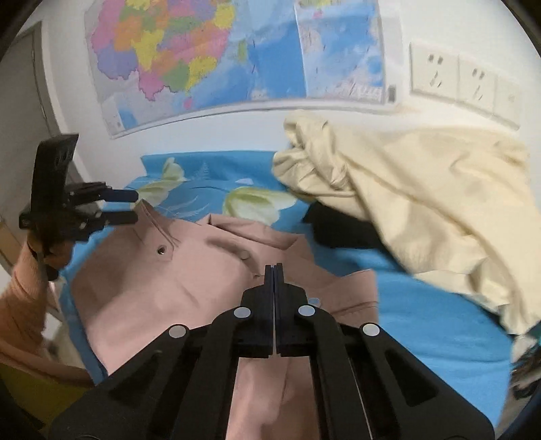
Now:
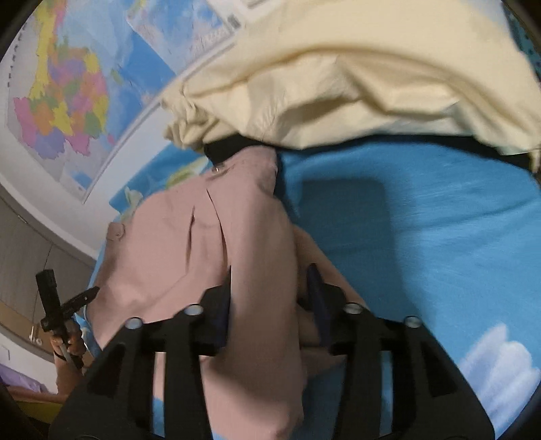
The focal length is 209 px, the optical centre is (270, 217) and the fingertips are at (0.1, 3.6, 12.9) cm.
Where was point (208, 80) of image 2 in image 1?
[370, 159]
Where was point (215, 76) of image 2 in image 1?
[380, 164]
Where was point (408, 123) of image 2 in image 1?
[477, 299]
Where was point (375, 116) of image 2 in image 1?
[467, 288]
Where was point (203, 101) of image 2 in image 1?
[357, 176]
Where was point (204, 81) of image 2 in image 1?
[364, 155]
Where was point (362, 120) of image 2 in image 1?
[460, 286]
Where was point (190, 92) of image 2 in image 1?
[342, 152]
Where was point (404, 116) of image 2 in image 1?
[480, 297]
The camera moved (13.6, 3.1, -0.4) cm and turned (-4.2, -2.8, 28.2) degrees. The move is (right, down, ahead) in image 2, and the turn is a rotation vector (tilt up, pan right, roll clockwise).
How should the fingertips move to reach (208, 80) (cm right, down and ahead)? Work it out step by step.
Same point in image 1: (370, 159)
Lens distortion: too large to triangulate
Depth ~ 18.3 cm
Right of the camera ~ -6.7 cm
Down from the camera ~ -14.9 cm
From the fingertips = (right, down, depth) - fingertips = (-6.7, -14.9, 18.3) - (0.1, 3.6, 12.9) = (-6.8, -18.5, 5.4) cm
Would the fingertips close on that exact spot? no
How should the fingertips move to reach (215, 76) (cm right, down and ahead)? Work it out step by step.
Same point in image 1: (380, 164)
Lens distortion: too large to triangulate
Depth ~ 17.6 cm
Right of the camera ~ -5.7 cm
Down from the camera ~ -14.7 cm
From the fingertips = (right, down, depth) - fingertips = (-5.7, -14.7, 17.6) - (0.1, 3.6, 12.9) = (-5.8, -18.3, 4.7) cm
Would the fingertips close on that exact spot? no
